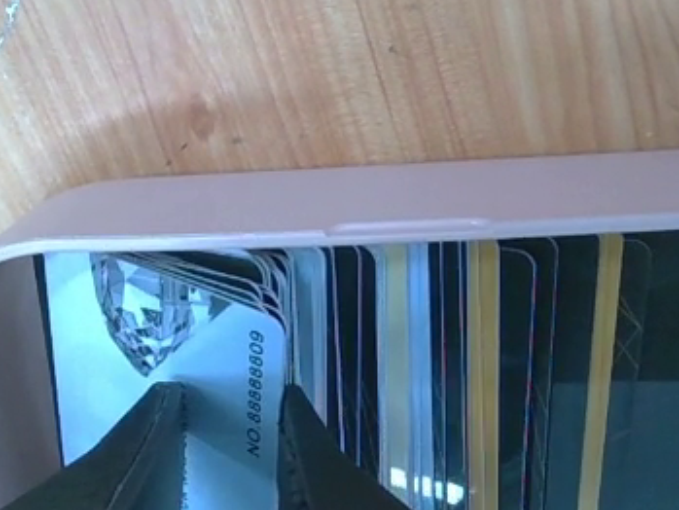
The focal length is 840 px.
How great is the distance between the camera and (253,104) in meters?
0.166

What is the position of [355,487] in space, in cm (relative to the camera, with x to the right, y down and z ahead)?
(0.2, 2.6, 9.4)

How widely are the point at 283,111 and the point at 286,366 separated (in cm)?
5.2

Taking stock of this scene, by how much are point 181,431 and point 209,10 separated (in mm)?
80

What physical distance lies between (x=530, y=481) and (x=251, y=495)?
0.054 m

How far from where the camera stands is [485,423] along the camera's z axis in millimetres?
158

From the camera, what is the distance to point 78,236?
13.3 cm

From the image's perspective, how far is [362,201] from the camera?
0.468 feet

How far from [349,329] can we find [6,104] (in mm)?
85

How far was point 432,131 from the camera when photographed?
0.547 ft

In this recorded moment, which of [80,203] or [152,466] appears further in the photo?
[80,203]

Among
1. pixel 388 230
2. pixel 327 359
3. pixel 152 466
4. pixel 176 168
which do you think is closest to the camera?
pixel 152 466

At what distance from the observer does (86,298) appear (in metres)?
0.146

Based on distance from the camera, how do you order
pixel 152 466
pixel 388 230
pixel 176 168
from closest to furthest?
pixel 152 466 < pixel 388 230 < pixel 176 168

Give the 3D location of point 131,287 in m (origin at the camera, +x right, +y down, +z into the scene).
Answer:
(-0.036, 0.006, 0.142)

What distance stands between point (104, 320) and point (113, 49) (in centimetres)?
5.5

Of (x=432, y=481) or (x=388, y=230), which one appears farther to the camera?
(x=432, y=481)

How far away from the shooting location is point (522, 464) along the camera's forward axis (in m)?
0.161

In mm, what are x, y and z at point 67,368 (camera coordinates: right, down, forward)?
(-52, 22, 154)

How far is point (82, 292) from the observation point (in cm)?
14.6

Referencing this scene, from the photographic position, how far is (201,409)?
14.8 cm

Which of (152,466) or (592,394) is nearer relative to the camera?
(152,466)

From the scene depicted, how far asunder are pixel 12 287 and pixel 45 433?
0.040 metres
